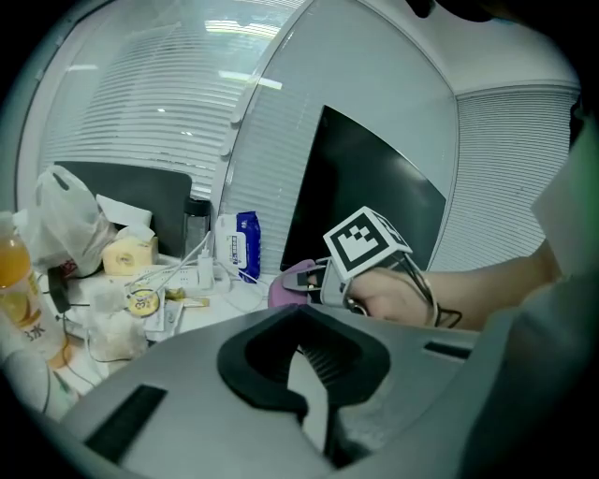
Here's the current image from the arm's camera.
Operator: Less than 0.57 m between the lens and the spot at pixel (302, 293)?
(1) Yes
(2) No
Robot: (1)
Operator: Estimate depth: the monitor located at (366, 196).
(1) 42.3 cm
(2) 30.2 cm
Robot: (2)
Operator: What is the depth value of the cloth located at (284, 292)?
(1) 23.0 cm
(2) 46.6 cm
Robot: (1)
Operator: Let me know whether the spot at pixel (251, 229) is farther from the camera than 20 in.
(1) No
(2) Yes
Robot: (1)
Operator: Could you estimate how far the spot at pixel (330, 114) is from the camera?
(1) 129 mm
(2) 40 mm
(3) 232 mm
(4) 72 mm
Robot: (3)
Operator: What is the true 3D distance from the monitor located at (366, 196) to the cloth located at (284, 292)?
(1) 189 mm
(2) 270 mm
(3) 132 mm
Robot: (2)
